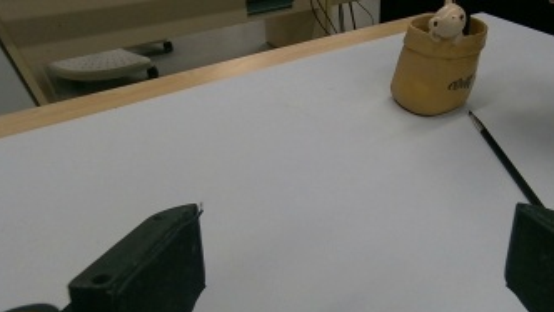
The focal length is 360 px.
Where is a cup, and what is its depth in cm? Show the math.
Location: (438, 75)
Edges: (401, 53), (475, 74)
Span in the image = √((475 − 401)² + (74 − 53)²) = 77 px
True span ≈ 7.5 cm
Distance = focal length × true span ÷ span in the image = 360 × 7.5 ÷ 77 = 35.1 cm
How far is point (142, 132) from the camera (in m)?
0.347
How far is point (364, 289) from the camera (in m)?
0.221
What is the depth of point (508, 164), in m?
0.307
